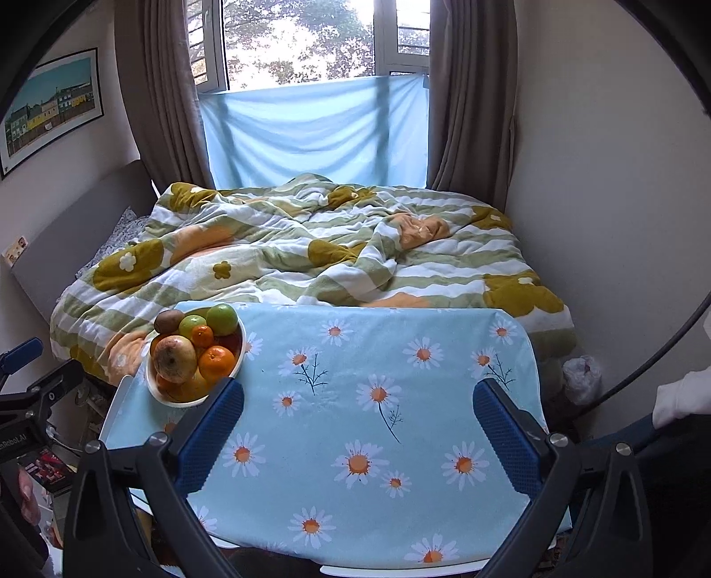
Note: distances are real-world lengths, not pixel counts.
<question>What is the Euclidean distance between the spot at [506, 333] and the spot at [458, 427]? Use a full sentence.</question>
<answer>The distance of the spot at [506, 333] from the spot at [458, 427] is about 0.199 meters.</answer>
<question>Is the spot at [419, 157] located more distant from the camera compared to the spot at [189, 383]?</question>
<answer>yep</answer>
<question>Estimate depth: the spot at [168, 272]. Use a full sentence.</question>
<answer>From where the picture was taken, the spot at [168, 272] is about 0.795 meters away.</answer>
<question>Work out how far the spot at [189, 383] is from the spot at [168, 272]. Use a full sentence.</question>
<answer>The spot at [168, 272] lies at a distance from the spot at [189, 383] of about 0.631 meters.</answer>
<question>Give me the depth of the spot at [506, 333]. Use a full sentence.</question>
<answer>From where the picture was taken, the spot at [506, 333] is about 0.424 meters away.</answer>
<question>which one closer to camera, the spot at [354, 235] or the spot at [458, 427]? Use a full sentence.</question>
<answer>Out of the spot at [354, 235] and the spot at [458, 427], closest to the camera is the spot at [458, 427].</answer>
